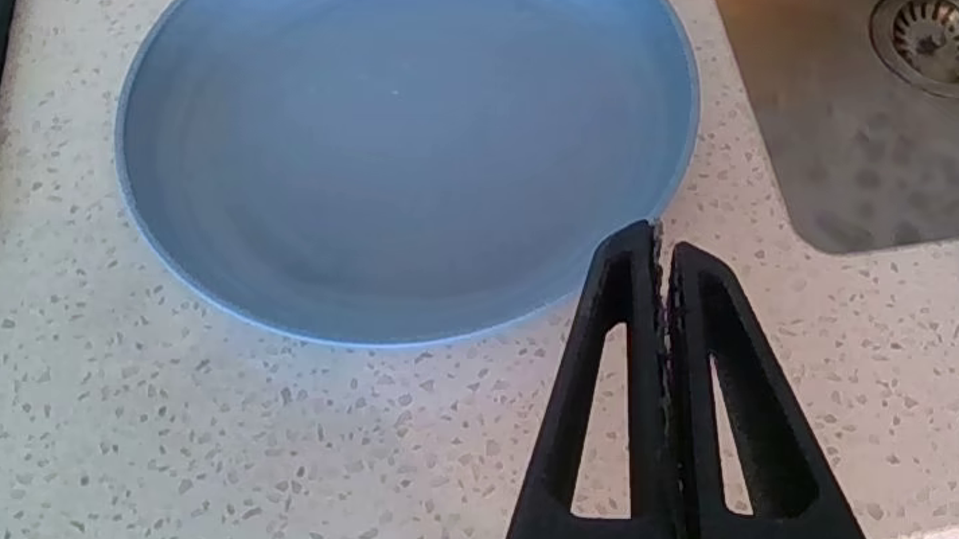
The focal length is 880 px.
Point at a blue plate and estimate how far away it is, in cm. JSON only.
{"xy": [409, 104], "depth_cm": 32.3}
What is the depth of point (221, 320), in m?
0.28
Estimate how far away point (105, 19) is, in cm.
34.0
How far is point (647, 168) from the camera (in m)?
0.30
